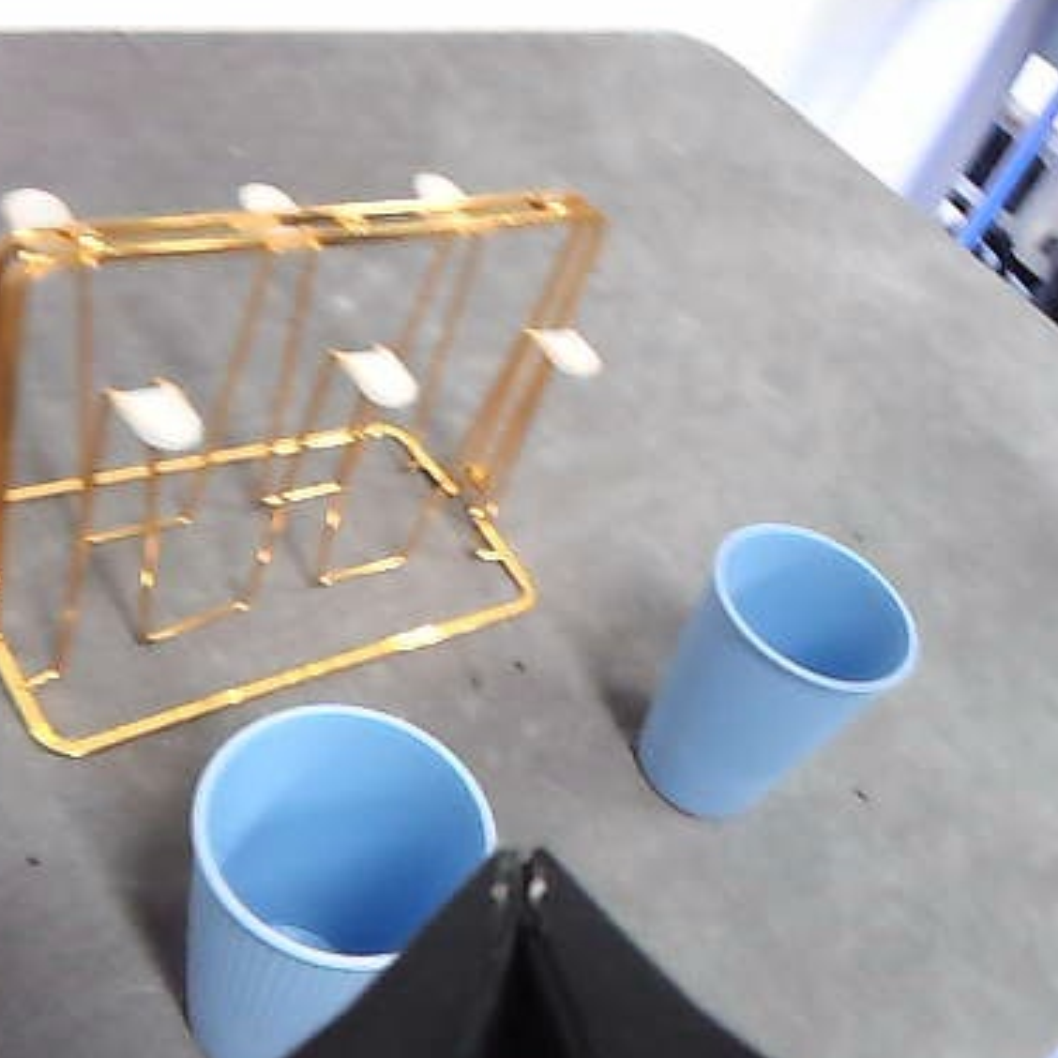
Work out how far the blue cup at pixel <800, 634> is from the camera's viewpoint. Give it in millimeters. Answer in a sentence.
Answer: The range from the camera to the blue cup at pixel <800, 634> is 505 mm.
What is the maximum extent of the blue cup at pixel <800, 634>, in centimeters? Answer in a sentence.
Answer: The longest side of the blue cup at pixel <800, 634> is approximately 12 cm.
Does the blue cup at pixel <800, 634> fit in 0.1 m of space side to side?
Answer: yes
